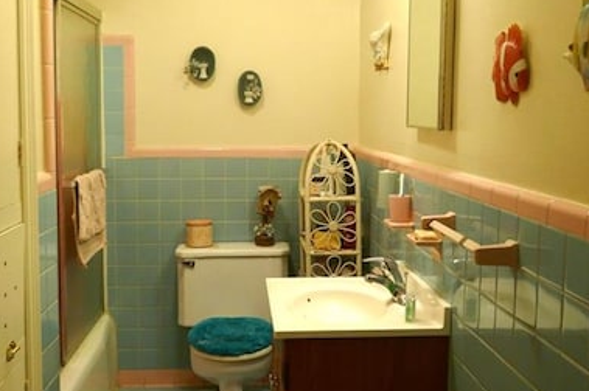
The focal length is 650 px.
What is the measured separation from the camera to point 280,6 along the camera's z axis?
3.29 m

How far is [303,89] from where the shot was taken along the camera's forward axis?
11.0 ft

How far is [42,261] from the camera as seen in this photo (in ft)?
6.31

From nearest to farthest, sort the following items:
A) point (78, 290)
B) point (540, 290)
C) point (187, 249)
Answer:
point (540, 290)
point (78, 290)
point (187, 249)

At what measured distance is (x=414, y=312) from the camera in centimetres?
195

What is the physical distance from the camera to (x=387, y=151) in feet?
8.76

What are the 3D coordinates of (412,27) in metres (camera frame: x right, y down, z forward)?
(0.40, -0.57, 2.17)

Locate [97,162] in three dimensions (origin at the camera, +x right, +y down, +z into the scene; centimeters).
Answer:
(-96, -16, 314)

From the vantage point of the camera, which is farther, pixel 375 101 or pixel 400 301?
pixel 375 101

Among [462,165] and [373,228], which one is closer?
[462,165]

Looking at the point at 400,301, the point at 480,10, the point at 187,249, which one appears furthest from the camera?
the point at 187,249

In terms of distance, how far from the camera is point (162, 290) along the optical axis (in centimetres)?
339

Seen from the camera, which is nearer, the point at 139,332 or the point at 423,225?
the point at 423,225

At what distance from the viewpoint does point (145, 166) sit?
10.9ft

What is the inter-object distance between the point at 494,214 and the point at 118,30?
238cm

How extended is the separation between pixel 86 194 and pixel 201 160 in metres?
0.78

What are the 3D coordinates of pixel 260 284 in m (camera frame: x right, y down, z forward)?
(-0.17, 0.44, 3.22)

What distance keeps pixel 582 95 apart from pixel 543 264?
0.33 metres

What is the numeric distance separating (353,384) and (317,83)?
1867 mm

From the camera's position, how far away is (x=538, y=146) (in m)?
1.28

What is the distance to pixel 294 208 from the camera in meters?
3.39

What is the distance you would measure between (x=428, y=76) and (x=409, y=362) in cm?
84

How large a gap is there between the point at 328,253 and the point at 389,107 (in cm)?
68
